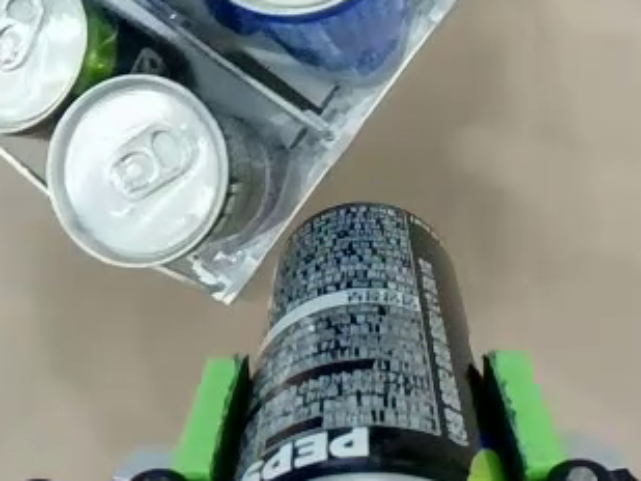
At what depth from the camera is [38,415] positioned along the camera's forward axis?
1.142ft

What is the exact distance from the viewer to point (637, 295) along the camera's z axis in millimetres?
305

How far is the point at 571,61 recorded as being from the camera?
11.81 inches

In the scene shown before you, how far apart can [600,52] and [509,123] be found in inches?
2.02

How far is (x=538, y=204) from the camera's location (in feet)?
1.008

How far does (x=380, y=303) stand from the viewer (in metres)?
0.157

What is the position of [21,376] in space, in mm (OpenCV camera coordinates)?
(-148, 70, 347)

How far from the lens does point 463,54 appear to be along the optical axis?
0.306 metres

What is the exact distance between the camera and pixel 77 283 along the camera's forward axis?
0.339 metres

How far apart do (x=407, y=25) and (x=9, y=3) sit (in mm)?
148

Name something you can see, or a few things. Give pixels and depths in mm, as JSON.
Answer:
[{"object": "black can", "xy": [361, 359], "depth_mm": 139}]

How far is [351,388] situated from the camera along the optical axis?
5.15 inches

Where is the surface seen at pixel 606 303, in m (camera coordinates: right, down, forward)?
(0.123, 0.029, 0.307)

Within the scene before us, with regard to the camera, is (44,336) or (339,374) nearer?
(339,374)

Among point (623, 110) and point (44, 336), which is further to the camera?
point (44, 336)

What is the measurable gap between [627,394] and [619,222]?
7.8cm

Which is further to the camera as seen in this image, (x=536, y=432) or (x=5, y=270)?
(x=5, y=270)

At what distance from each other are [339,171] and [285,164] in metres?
0.024
